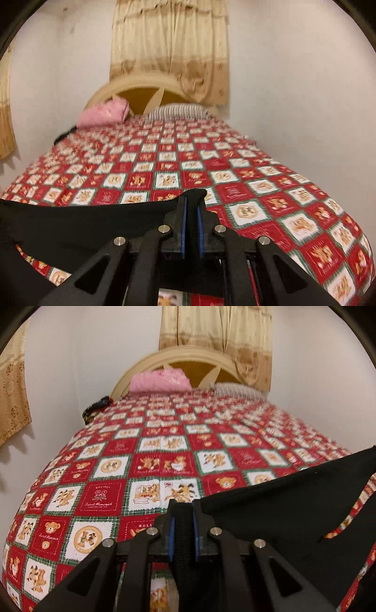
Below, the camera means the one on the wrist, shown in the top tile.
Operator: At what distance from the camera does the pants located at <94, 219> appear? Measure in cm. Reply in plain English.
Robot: The pants located at <94, 219> is at a depth of 16.0 centimeters.
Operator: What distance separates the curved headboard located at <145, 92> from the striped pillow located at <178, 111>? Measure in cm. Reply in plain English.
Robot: The distance from the curved headboard located at <145, 92> to the striped pillow located at <178, 111> is 51.9 centimeters.
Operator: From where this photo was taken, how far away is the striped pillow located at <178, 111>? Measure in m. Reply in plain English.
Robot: The distance from the camera to the striped pillow located at <178, 111> is 1.348 meters.
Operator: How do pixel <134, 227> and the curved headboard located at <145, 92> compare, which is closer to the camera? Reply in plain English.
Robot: Of pixel <134, 227> and the curved headboard located at <145, 92>, nearest the camera position is pixel <134, 227>.
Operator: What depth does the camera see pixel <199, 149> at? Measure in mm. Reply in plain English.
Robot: The range from the camera to pixel <199, 149> is 685 millimeters.
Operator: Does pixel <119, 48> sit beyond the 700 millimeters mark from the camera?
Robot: yes
